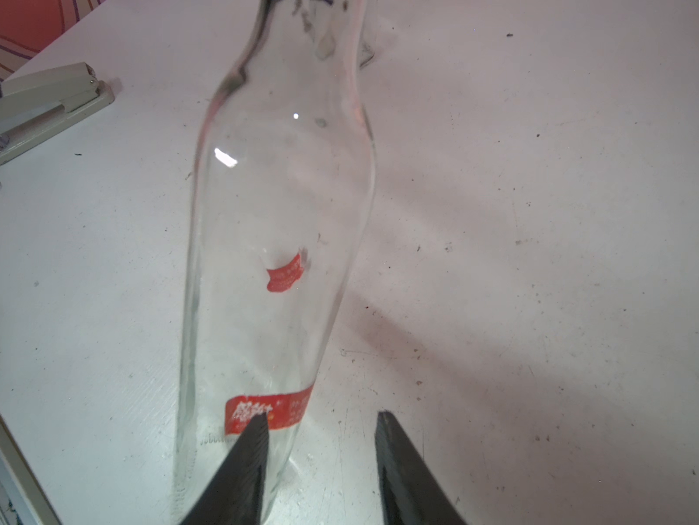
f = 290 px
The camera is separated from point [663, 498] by 18.9 centimetres.
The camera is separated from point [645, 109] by 28.8 centimetres.
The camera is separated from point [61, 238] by 26.0 centimetres.
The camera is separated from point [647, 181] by 26.2 centimetres.
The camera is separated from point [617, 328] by 22.2 centimetres.
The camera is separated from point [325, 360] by 21.7 centimetres.
